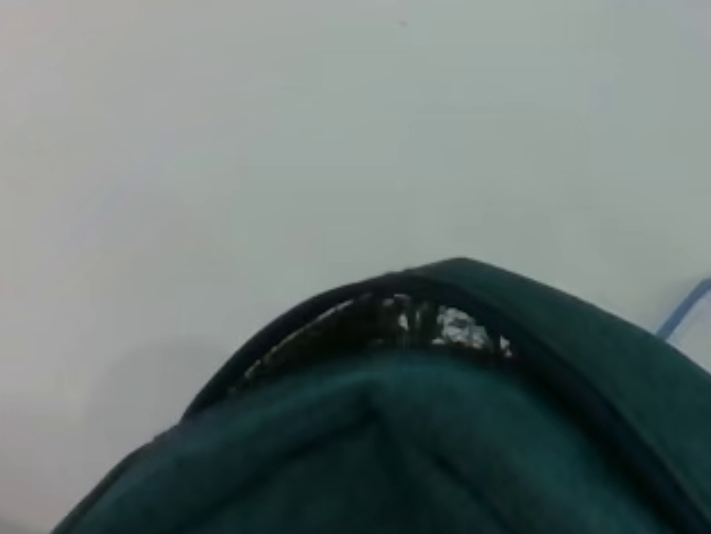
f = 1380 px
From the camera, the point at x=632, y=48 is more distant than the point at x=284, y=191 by 22.0 cm.
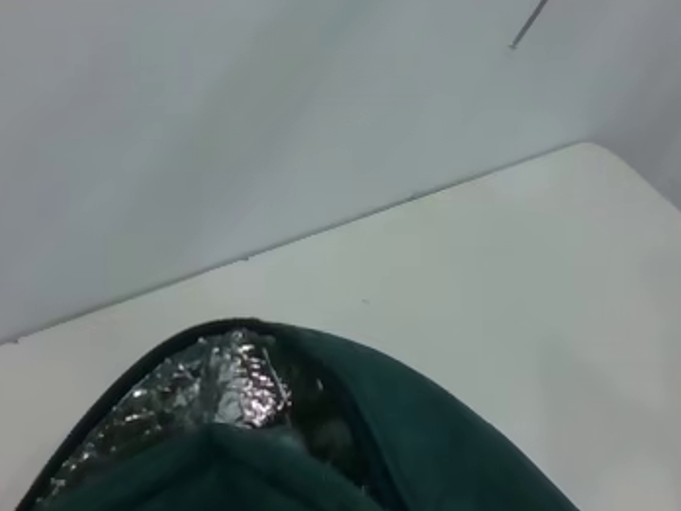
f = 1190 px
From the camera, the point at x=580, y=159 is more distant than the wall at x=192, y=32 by 42.5 cm.
